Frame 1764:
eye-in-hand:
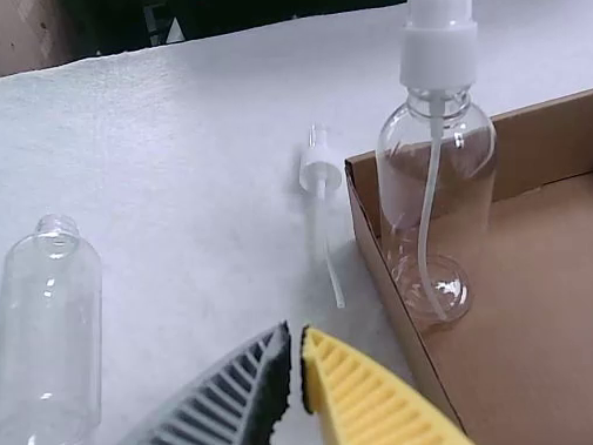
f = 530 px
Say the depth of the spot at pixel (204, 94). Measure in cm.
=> 37.8 centimetres
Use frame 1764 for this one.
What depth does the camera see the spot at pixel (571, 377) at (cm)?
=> 20.0 centimetres
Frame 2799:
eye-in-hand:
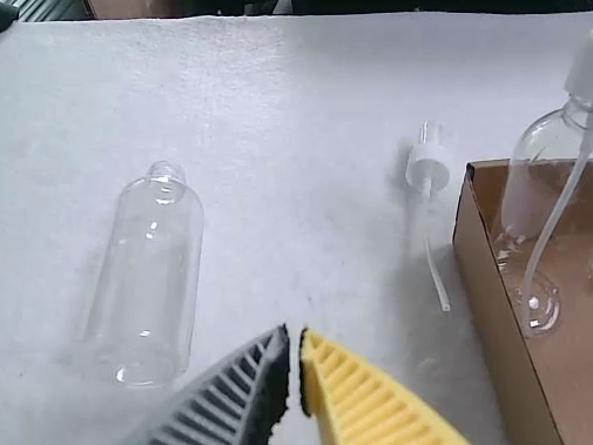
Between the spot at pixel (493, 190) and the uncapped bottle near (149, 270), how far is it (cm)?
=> 16.7 centimetres
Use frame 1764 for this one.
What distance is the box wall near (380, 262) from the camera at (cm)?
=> 20.3 centimetres
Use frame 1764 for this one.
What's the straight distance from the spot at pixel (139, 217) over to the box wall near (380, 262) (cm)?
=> 15.7 centimetres
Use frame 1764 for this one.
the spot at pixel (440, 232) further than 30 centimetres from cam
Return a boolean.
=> false
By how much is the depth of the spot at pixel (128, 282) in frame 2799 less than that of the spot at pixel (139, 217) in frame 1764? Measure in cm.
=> 4.1 centimetres
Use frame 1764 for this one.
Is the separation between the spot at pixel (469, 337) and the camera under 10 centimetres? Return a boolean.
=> false
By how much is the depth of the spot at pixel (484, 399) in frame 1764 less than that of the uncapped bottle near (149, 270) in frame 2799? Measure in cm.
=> 6.5 centimetres
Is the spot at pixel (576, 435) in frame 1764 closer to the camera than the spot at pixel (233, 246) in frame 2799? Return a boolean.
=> true
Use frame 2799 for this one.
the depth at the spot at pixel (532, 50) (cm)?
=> 38.0 centimetres
